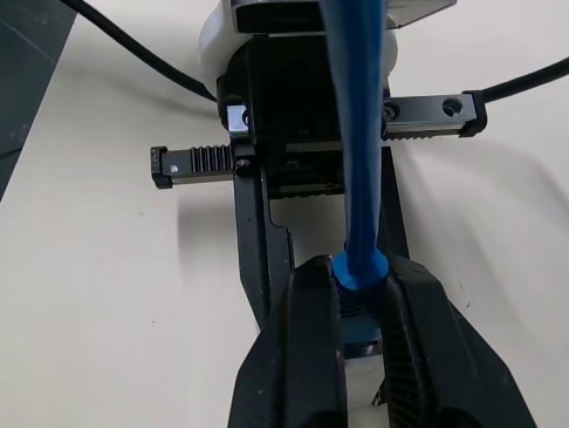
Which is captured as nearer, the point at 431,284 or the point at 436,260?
the point at 431,284

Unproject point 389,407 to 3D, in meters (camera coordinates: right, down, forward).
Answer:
(0.018, 0.032, 0.076)

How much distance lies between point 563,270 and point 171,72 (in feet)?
0.582

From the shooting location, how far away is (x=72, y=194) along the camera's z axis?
0.184 metres

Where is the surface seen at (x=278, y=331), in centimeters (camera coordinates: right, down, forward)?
(-0.1, 1.8, 7.1)

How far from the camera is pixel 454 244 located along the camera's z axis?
0.560ft

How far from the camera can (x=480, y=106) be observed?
14.2 cm

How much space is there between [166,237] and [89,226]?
30mm

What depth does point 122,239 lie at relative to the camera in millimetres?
171

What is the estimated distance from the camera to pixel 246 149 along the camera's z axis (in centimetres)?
13.0

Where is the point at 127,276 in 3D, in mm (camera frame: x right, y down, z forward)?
(-54, 21, 161)

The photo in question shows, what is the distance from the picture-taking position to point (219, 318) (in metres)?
0.151

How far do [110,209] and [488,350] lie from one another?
150 millimetres

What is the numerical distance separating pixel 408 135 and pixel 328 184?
0.096 ft

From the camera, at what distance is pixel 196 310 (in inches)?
6.03

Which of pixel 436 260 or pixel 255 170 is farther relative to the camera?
pixel 436 260

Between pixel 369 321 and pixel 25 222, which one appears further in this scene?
pixel 25 222

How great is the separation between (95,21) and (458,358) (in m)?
0.199

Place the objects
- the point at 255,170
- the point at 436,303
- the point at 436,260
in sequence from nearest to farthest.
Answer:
the point at 436,303 < the point at 255,170 < the point at 436,260

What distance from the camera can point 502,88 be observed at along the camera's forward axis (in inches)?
6.87

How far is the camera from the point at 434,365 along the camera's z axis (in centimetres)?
6.2

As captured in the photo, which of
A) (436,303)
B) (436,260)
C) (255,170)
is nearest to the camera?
(436,303)
